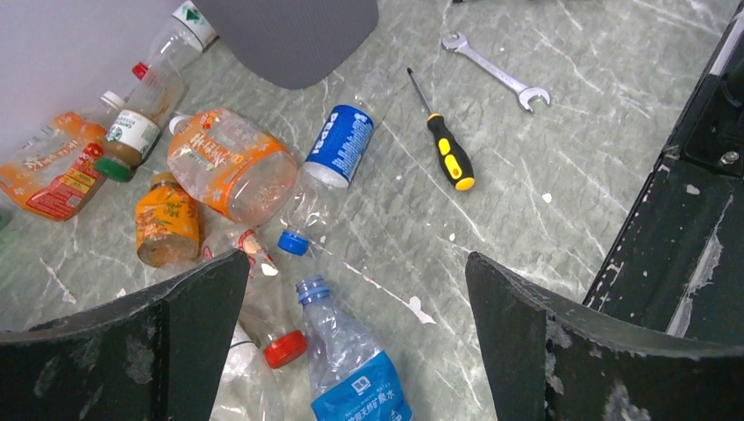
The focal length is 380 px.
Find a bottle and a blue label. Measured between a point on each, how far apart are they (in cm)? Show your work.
Bottle: pixel (357, 114), depth: about 41.9 cm
Blue label: pixel (342, 140), depth: about 41.1 cm
Offset in the image plane: about 3.5 cm
Depth offset = 41.9 - 41.1 = 0.8 cm
Distance = sqrt(offset in the image plane^2 + depth offset^2) = sqrt(3.5^2 + 0.8^2) = 3.6 cm
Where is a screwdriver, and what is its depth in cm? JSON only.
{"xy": [455, 164], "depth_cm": 39.8}
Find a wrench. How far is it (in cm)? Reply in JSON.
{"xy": [453, 39], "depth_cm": 50.6}
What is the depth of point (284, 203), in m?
0.45
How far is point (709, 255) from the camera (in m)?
0.33
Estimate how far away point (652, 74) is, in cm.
42.5
